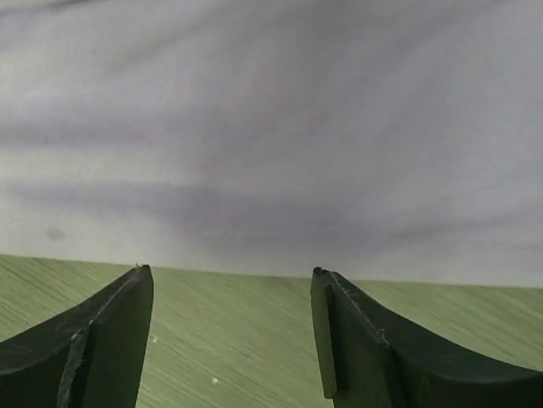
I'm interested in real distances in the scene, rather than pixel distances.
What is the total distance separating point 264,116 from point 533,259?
4.61 inches

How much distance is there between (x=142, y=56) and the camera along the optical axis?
6.80 inches

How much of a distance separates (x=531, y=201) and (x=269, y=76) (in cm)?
10.8

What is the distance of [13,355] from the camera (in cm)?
7.2

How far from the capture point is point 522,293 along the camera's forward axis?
0.187 m

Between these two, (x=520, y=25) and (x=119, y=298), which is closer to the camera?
(x=119, y=298)

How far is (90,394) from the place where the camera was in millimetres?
86

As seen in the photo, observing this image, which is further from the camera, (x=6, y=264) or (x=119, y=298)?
(x=6, y=264)

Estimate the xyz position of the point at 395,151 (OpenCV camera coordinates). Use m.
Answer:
(0.045, -0.019, 0.173)

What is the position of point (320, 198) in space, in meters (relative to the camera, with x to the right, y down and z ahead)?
(0.019, -0.002, 0.179)

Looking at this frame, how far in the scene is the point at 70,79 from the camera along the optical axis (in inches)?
7.03

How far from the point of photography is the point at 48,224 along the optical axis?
0.194 metres

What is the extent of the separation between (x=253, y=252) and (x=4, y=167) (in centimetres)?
11.5

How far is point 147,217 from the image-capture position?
0.189 metres

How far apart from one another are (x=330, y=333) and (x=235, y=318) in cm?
8.0

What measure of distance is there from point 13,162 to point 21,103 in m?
0.026

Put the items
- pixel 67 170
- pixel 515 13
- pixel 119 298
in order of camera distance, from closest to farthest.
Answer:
pixel 119 298 < pixel 515 13 < pixel 67 170

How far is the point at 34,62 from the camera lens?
0.584ft

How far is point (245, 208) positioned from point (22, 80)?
0.104 metres

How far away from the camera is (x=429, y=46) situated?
165 mm

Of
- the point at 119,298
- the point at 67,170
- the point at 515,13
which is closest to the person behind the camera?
the point at 119,298

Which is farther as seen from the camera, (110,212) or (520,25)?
(110,212)

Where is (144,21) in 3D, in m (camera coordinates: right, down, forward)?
(-0.047, -0.067, 0.169)
